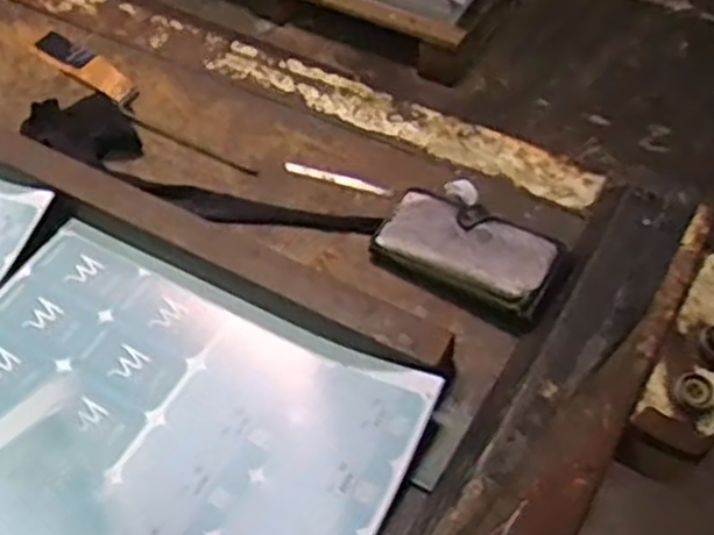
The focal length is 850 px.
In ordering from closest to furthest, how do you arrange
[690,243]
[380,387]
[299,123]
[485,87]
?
[380,387], [690,243], [299,123], [485,87]

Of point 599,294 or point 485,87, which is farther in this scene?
point 485,87

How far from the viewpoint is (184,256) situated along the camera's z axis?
74.6 cm

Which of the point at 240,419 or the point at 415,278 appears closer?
the point at 240,419

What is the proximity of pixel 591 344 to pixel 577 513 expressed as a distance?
0.144 meters

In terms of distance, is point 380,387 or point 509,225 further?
point 509,225

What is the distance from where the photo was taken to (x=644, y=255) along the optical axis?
2.363ft

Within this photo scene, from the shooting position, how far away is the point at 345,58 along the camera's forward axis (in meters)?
2.104

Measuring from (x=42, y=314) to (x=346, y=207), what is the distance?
0.286 m

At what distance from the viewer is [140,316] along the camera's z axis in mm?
727

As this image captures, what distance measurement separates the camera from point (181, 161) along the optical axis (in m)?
0.838

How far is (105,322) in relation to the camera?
724 millimetres

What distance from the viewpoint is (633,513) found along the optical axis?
1385mm

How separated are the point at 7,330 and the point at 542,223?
47.2 cm

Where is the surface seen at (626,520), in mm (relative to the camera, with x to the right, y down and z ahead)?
(429, 405, 1378)

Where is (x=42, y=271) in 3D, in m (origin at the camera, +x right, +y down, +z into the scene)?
(-0.282, 0.004, 0.754)

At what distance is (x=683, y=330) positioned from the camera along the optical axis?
68.4cm

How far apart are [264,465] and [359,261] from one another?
0.203 m

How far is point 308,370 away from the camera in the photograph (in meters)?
0.681

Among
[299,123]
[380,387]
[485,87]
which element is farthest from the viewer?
[485,87]

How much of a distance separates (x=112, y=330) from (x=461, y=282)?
0.300 meters

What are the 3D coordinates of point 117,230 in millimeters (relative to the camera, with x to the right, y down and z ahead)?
(-220, -34, 773)

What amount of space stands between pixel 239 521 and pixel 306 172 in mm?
347
